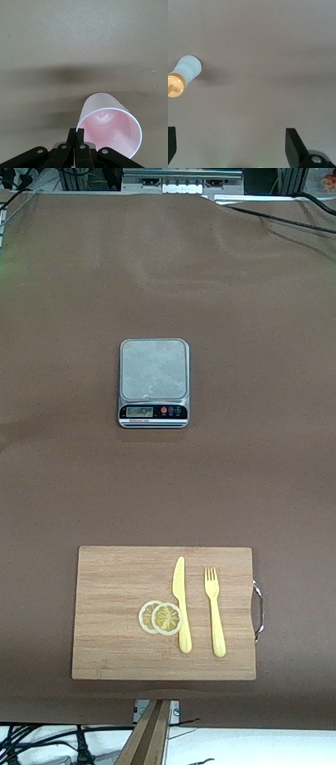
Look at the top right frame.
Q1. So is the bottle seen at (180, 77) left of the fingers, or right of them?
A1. Left, that's it.

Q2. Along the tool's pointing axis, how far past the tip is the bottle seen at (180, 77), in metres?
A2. Approx. 0.25 metres.

